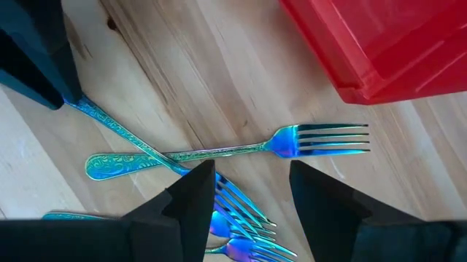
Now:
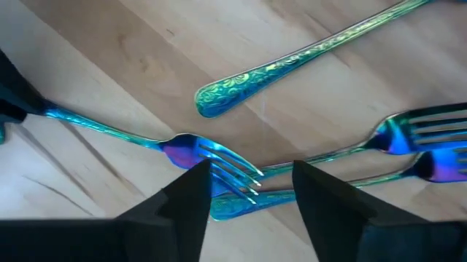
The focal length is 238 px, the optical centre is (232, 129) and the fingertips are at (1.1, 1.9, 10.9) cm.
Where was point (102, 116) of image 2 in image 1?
out of view
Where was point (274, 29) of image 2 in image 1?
[163, 123]
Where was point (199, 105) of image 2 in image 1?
[89, 167]
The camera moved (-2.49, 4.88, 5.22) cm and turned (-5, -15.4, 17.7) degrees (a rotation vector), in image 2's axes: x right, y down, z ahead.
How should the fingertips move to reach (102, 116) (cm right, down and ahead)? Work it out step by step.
Match in image 1: out of view, so can't triangulate
Depth by eye ≈ 16.3 cm
Right of the camera = (x − centre x) × depth / focal length = (102 − 232) × 16.3 / 238 = -8.9 cm
Down from the camera = (y − centre y) × depth / focal length = (116 − 129) × 16.3 / 238 = -0.9 cm
Offset = (right, down, depth) − fingertips = (-8.9, -0.9, 16.3) − (1.1, 1.9, 10.9) = (-10.0, -2.8, 5.4) cm
Would closing now pinch that exact spot? no
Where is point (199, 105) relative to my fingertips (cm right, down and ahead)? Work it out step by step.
Match in image 1: (89, 167)
Lens distortion: small
Corrected for the turn = (89, 167) rotated by (5, 15.4, -17.7) degrees = (179, 171)
Shift in y = 171 − 105 = 66 px
Pixels from centre = 171 − 129 = 42 px
Depth = (focal length × move down − pixels from centre × move ahead) / shift = (238 × 4.88 − 42 × 5.22) / 66 = (1161.44 − 219.24) / 66 = 942.2 / 66 = 14.3 cm
Right of the camera = (x − centre x) × depth / focal length = (199 − 232) × 14.3 / 238 = -2.0 cm
Down from the camera = (y − centre y) × depth / focal length = (105 − 129) × 14.3 / 238 = -1.4 cm
Offset = (right, down, depth) − fingertips = (-2.0, -1.4, 14.3) − (1.1, 1.9, 10.9) = (-3.1, -3.3, 3.4) cm
Would closing now pinch that exact spot? no
